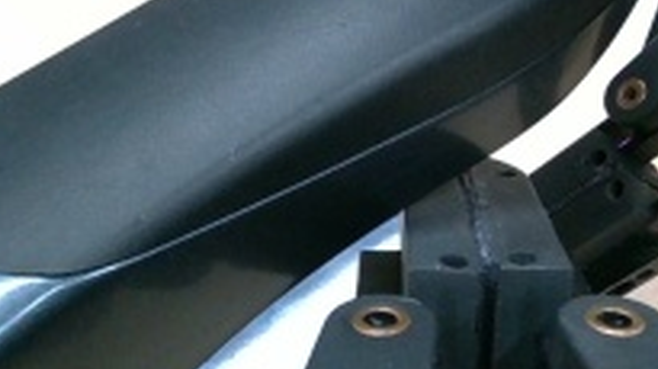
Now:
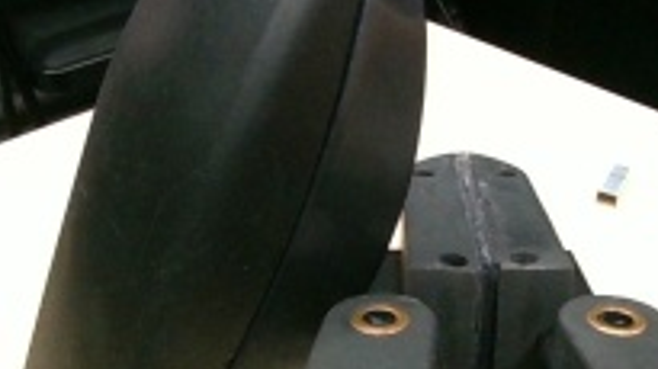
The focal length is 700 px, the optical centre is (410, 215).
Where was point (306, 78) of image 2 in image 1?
moved
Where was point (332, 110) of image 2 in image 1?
moved
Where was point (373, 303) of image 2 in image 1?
on the gripper
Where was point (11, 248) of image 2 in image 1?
out of view
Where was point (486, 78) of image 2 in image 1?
out of view
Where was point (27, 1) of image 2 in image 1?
out of view
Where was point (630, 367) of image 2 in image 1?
on the gripper
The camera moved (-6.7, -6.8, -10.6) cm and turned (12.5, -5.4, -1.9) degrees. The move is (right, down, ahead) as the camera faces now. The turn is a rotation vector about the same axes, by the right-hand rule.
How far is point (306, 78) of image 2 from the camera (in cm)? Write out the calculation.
In image 1: it moved, so can't triangulate
Depth by eye ≈ 8.2 cm
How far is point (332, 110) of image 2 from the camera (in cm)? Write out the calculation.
In image 1: it moved, so can't triangulate
Depth by eye ≈ 8.2 cm
